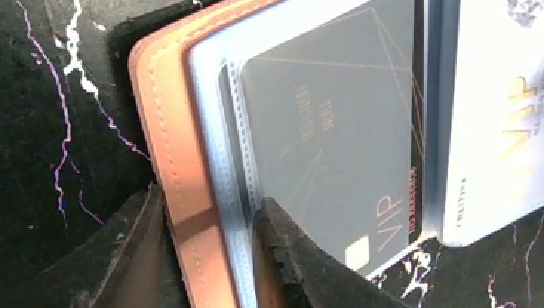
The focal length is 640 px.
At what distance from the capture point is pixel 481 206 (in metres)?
0.202

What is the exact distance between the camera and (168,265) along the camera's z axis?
0.161 m

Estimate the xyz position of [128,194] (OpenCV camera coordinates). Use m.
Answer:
(-0.033, 0.009, 0.144)

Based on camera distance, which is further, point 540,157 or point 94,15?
point 540,157

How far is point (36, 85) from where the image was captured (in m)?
0.120

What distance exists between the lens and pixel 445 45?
0.169 metres

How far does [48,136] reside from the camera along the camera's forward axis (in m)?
0.126

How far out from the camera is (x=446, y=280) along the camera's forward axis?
0.244 meters

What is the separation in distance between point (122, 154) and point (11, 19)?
0.039m

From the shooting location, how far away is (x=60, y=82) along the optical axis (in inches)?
4.81

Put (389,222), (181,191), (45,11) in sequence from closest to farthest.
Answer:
(45,11), (181,191), (389,222)

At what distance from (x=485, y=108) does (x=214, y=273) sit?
8.7cm

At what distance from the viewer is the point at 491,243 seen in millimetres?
249

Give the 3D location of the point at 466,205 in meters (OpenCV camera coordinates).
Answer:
(0.057, 0.015, 0.198)

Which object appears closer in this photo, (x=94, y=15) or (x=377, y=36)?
(x=94, y=15)

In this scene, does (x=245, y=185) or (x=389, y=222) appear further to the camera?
(x=389, y=222)

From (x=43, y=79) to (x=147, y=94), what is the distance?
2.1cm

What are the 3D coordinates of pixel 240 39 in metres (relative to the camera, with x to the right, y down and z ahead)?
(-0.007, -0.024, 0.135)

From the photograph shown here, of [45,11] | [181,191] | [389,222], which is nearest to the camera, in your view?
[45,11]

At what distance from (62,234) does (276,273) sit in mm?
62

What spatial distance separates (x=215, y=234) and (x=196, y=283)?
0.015 m

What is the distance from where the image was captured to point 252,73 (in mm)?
140

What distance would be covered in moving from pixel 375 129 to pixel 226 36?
0.057 meters
